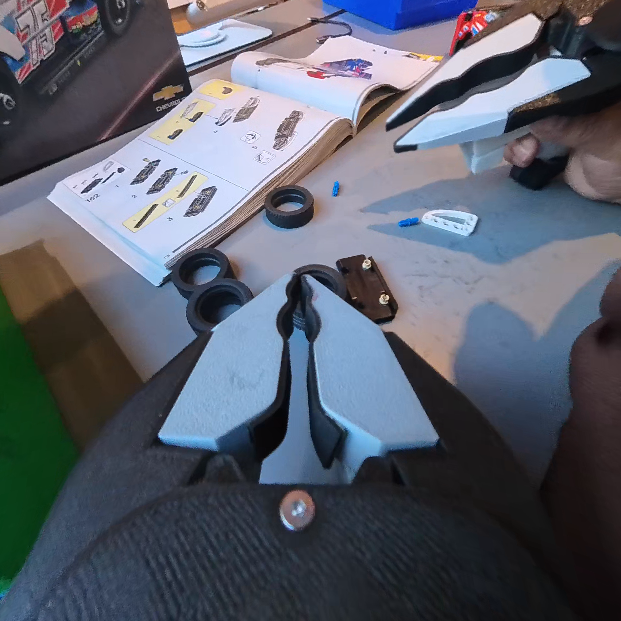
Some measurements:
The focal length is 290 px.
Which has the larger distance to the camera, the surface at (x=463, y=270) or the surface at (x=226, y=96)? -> The surface at (x=226, y=96)
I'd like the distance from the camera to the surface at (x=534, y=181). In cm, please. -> 25.9 cm
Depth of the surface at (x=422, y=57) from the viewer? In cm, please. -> 44.3 cm
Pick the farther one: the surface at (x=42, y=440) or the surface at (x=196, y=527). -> The surface at (x=42, y=440)
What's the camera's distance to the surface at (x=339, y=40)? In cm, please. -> 48.4 cm
